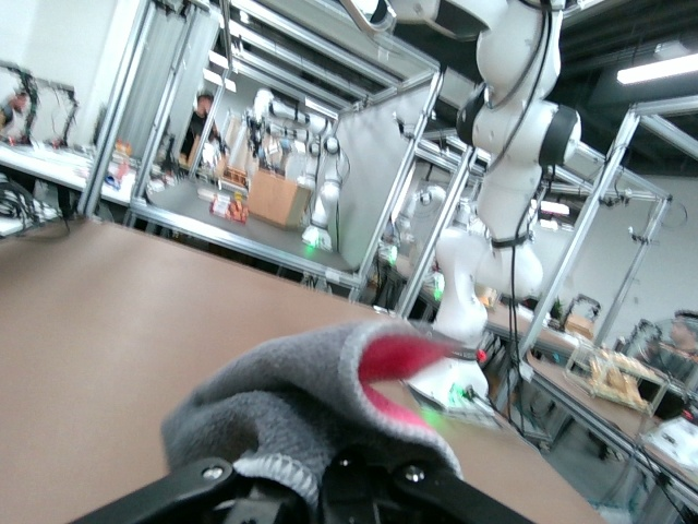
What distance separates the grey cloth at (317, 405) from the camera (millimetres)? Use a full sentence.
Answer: The grey cloth at (317, 405) sits 129 millimeters from the camera.
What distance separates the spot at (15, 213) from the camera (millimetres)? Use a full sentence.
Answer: The spot at (15, 213) sits 1016 millimeters from the camera.
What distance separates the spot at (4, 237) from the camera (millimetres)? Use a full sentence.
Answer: The spot at (4, 237) sits 925 millimeters from the camera.
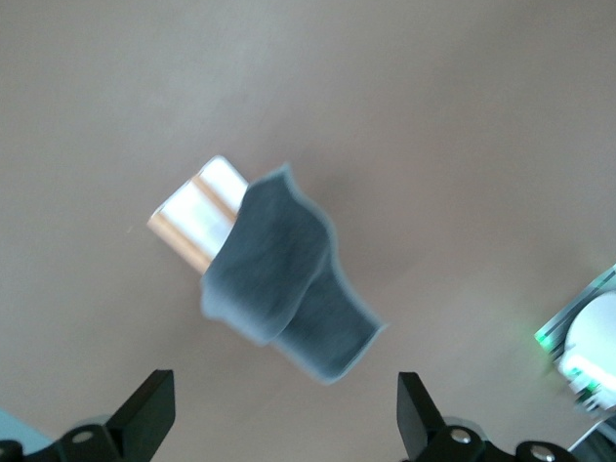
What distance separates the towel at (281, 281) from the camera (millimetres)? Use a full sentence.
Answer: The towel at (281, 281) sits 357 millimeters from the camera.
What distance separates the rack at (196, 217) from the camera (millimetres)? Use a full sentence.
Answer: The rack at (196, 217) sits 441 millimeters from the camera.
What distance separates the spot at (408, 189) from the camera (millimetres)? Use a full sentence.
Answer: The spot at (408, 189) sits 495 millimeters from the camera.
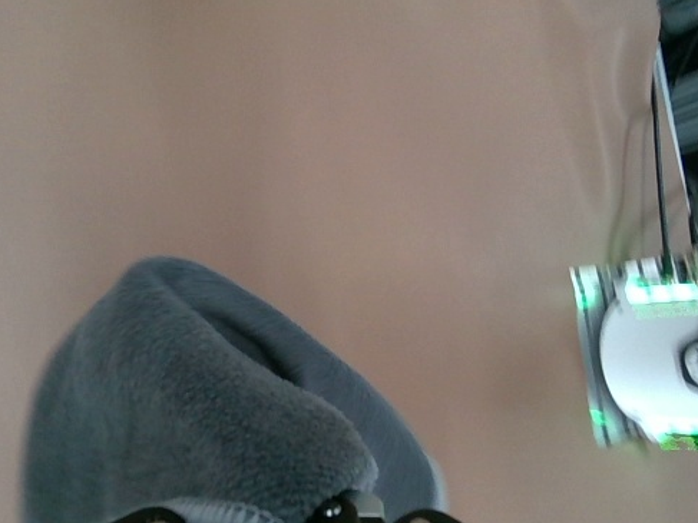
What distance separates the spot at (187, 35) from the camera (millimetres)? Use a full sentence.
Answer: The spot at (187, 35) sits 453 millimeters from the camera.
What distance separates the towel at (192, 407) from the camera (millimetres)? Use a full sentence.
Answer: The towel at (192, 407) sits 156 millimeters from the camera.
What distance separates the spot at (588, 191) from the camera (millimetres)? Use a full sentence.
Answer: The spot at (588, 191) sits 665 millimeters from the camera.
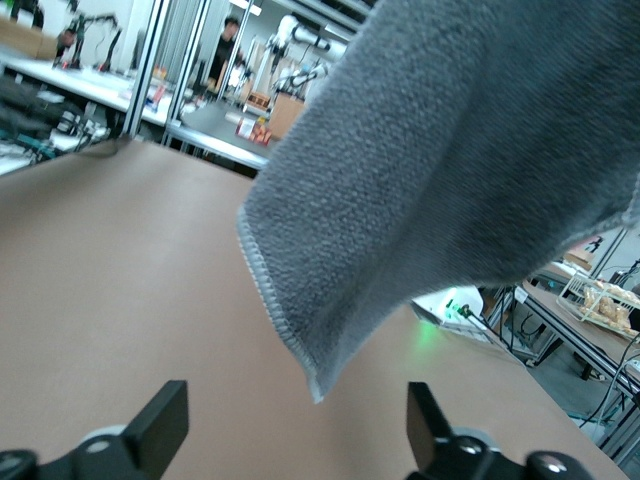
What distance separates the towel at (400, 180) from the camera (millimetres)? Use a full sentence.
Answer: The towel at (400, 180) sits 124 millimeters from the camera.
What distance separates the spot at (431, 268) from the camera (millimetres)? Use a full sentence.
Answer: The spot at (431, 268) sits 166 millimeters from the camera.
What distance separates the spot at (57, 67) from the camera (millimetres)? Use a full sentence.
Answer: The spot at (57, 67) sits 1771 millimeters from the camera.
